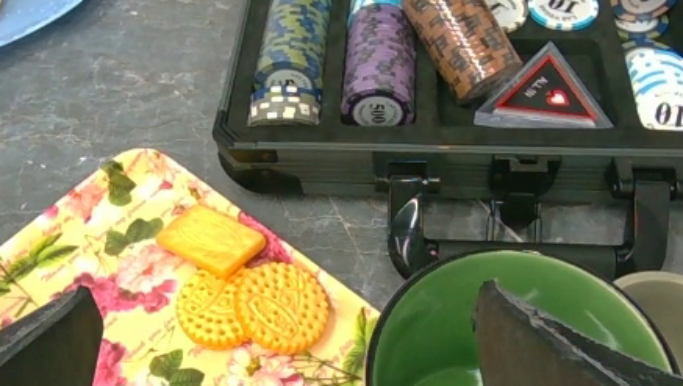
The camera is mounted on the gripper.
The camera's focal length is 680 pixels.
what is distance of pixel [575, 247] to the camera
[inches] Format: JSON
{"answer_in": 13.7}
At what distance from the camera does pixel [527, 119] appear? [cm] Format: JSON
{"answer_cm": 37.1}
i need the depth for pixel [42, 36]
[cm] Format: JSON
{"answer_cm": 50.3}
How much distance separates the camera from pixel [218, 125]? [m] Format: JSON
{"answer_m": 0.372}
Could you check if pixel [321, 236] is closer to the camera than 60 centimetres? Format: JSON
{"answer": true}
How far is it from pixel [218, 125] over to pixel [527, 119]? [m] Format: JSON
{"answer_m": 0.167}
